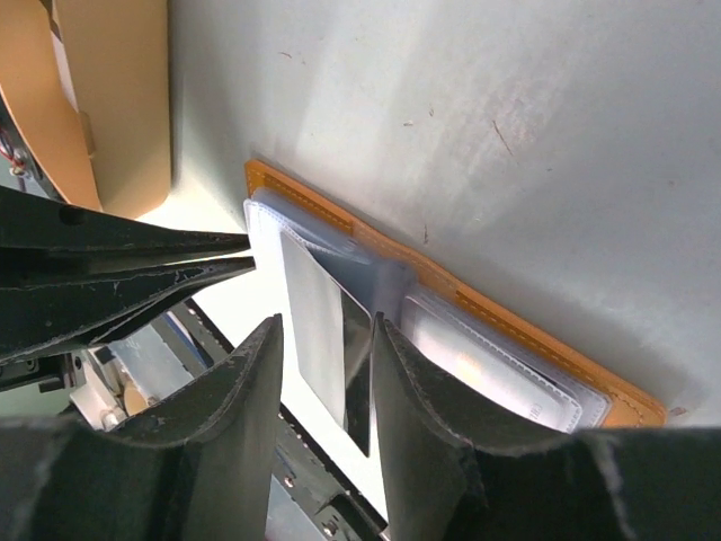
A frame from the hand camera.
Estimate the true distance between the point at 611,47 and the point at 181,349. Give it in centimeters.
About 40.4 cm.
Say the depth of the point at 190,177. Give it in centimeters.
About 24.0 cm.
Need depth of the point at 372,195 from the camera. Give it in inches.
It's about 6.0 in away.
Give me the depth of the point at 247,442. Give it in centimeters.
Looks like 8.0 cm.
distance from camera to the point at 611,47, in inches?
Looks like 3.5 in.
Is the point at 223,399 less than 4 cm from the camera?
no
